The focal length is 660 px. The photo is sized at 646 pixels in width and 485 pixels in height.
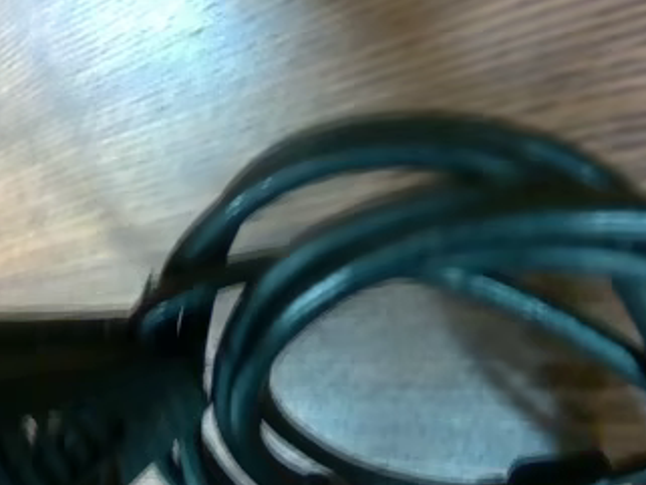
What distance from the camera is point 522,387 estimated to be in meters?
0.176

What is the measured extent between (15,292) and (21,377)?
0.188 meters

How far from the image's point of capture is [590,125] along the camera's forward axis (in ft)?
0.486

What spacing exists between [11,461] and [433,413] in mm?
123

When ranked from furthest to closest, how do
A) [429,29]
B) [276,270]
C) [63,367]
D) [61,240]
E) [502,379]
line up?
[61,240], [502,379], [429,29], [276,270], [63,367]

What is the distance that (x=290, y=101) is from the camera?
176 mm

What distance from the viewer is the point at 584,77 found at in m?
0.145

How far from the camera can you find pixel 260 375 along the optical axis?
12.9 cm

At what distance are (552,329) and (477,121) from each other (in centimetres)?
4.9

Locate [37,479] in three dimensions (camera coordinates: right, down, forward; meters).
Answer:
(-0.048, 0.041, 0.104)

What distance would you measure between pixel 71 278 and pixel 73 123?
0.209ft

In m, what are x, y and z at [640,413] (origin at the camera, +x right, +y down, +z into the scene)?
(0.074, 0.041, 0.165)

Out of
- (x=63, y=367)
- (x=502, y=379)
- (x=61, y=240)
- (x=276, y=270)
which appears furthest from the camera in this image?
(x=61, y=240)

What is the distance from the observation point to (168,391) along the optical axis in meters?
0.115

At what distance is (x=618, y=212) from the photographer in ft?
0.365

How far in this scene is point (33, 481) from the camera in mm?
103

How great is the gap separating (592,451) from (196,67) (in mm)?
146

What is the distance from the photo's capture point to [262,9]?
17.0 cm

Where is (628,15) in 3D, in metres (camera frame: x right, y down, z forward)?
(0.058, -0.044, 0.138)

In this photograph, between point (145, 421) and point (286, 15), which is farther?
point (286, 15)

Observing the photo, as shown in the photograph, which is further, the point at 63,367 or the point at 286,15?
the point at 286,15
